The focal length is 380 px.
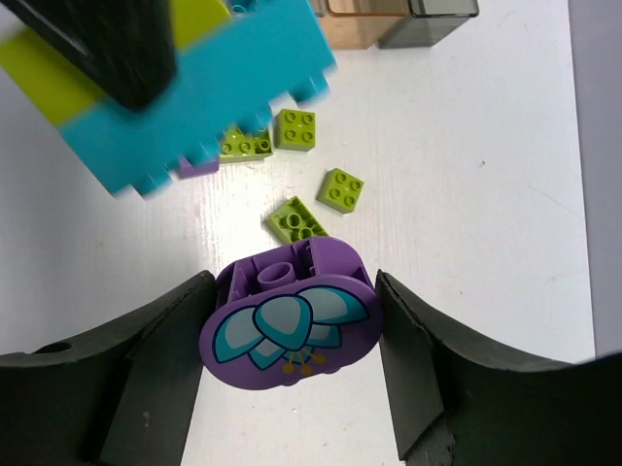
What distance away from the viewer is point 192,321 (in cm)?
12.0

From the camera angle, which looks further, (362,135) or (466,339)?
(362,135)

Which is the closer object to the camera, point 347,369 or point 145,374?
point 145,374

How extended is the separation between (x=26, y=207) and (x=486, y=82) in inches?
18.98

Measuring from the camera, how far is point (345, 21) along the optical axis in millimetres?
322

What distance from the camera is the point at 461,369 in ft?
0.216

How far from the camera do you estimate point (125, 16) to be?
0.239 feet

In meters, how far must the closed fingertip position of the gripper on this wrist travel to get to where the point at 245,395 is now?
0.224

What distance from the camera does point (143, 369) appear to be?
0.084m

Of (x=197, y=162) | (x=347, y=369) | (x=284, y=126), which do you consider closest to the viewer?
(x=197, y=162)

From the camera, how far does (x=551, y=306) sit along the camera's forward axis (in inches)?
18.50

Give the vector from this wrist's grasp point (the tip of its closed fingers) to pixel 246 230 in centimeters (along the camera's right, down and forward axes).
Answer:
(-5.1, -2.4, 19.0)

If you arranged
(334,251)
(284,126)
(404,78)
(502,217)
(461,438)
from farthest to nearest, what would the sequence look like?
(502,217) > (404,78) > (284,126) > (334,251) > (461,438)

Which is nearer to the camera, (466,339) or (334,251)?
(466,339)

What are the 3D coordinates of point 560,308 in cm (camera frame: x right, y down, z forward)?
(31.4, 8.8, 47.5)

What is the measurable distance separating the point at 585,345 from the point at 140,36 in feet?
1.956

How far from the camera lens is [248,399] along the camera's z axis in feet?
1.090

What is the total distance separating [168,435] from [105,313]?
0.232m

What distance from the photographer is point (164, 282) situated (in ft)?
1.026

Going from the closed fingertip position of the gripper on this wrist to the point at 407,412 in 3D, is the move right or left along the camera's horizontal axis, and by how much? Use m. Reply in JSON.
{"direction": "right", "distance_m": 0.032}

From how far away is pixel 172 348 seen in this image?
0.334 feet

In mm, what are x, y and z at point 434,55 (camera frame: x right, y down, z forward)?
(139, -205, 423)

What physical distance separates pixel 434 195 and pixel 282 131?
7.26 inches

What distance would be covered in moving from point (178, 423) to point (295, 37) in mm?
106

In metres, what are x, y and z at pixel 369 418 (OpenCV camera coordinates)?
(0.058, 0.178, 0.373)

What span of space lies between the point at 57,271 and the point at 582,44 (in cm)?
65.4

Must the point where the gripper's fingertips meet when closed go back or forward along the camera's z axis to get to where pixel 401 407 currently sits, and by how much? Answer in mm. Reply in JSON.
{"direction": "back", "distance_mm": 44}
